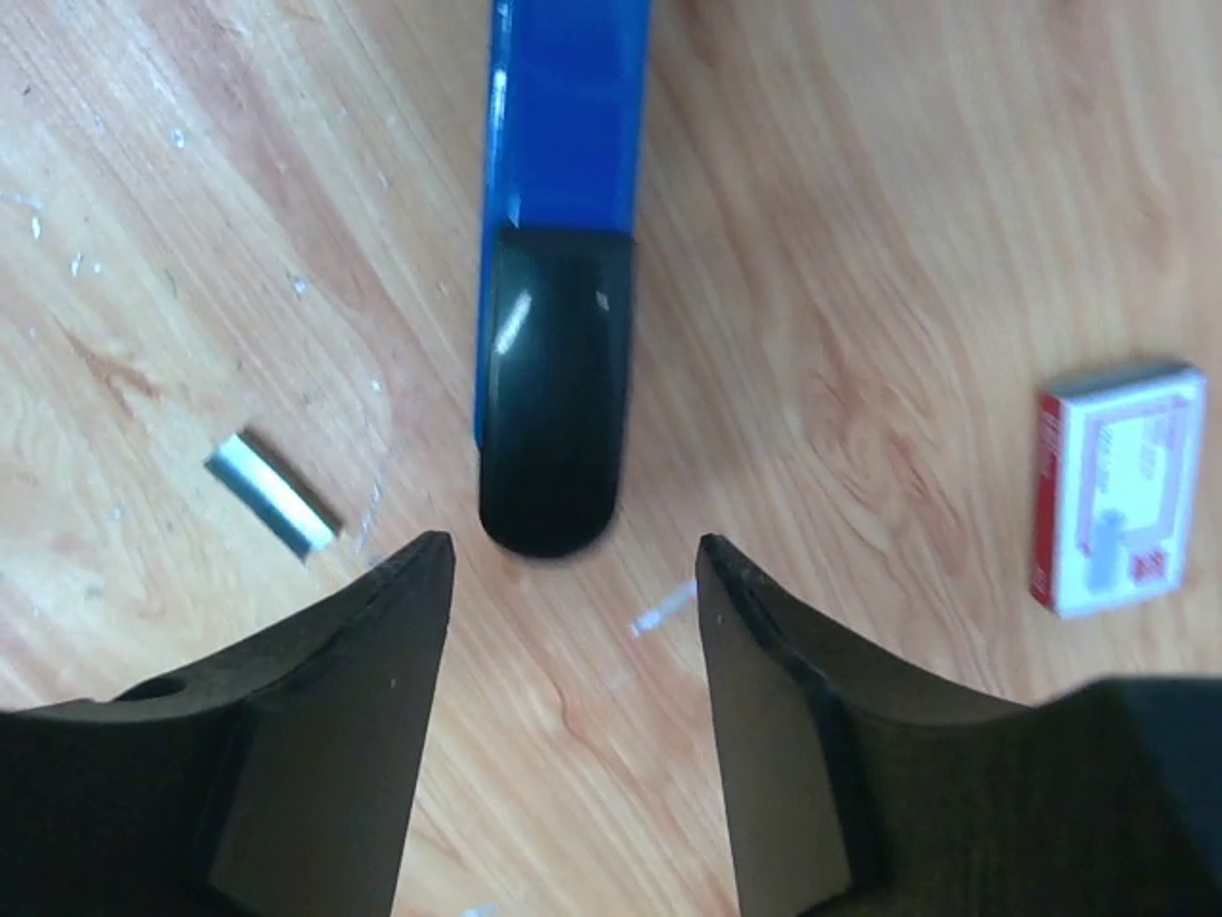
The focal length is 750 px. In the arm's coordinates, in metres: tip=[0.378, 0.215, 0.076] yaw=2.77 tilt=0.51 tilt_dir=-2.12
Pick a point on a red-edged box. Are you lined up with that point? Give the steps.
Red-edged box: at (1117, 430)
Spot straight below the gripper: (573, 551)
Gap right in the picture ~ 0.147 m
Gap up in the picture ~ 0.008 m
Picture right, in the arm's axes = (cos(yaw), sin(yaw)) = (cos(2.77), sin(2.77)) = (-0.932, 0.363)
Picture up, in the arm's axes = (-sin(yaw), cos(yaw)) = (-0.363, -0.932)
Move = gap right * picture right + gap up * picture up = 0.147 * (-0.932, 0.363) + 0.008 * (-0.363, -0.932) = (-0.140, 0.046) m
New position = tip + move = (0.378, 0.215) + (-0.140, 0.046) = (0.238, 0.261) m
Distance to move = sqrt((-0.140)**2 + 0.046**2) = 0.147 m
Lined up (within 0.02 m)? 0.147 >= 0.02, so no
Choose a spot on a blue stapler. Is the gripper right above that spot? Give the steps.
Blue stapler: at (566, 71)
Spot straight below the gripper: (573, 551)
Gap right in the picture ~ -0.001 m
Gap up in the picture ~ 0.087 m
Picture right, in the arm's axes = (cos(yaw), sin(yaw)) = (cos(2.77), sin(2.77)) = (-0.932, 0.363)
Picture up, in the arm's axes = (-sin(yaw), cos(yaw)) = (-0.363, -0.932)
Move = gap right * picture right + gap up * picture up = -0.001 * (-0.932, 0.363) + 0.087 * (-0.363, -0.932) = (-0.031, -0.081) m
New position = tip + move = (0.378, 0.215) + (-0.031, -0.081) = (0.347, 0.134) m
Distance to move = sqrt((-0.031)**2 + (-0.081)**2) = 0.087 m
Lined up (within 0.02 m)? 0.087 >= 0.02, so no
